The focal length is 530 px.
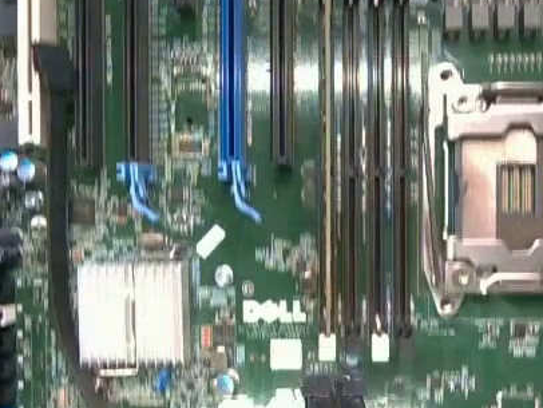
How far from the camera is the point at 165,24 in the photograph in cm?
23.2

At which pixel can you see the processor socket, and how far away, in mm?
(520, 189), 209 mm

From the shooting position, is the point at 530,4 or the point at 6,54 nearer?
the point at 530,4

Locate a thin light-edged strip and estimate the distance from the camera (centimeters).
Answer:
(327, 150), 21.9 centimeters

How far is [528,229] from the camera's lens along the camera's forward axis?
0.679 feet

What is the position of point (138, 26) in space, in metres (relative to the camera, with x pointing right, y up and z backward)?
(-0.056, 0.075, -0.231)

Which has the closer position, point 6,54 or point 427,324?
point 427,324

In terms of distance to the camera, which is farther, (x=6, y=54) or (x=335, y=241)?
(x=6, y=54)

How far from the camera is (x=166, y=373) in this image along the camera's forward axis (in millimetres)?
221

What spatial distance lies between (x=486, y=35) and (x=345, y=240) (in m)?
0.10

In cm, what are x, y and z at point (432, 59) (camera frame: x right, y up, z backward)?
(6.7, 6.0, -21.7)

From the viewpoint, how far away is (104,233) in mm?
230

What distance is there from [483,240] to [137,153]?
0.15 m

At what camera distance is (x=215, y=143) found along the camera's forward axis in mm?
227

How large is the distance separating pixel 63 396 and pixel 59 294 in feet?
0.15

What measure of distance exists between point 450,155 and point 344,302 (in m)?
0.07

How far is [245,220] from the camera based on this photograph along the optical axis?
224mm

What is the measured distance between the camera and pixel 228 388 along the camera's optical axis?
221mm

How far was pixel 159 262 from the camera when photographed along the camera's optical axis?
22.6 cm
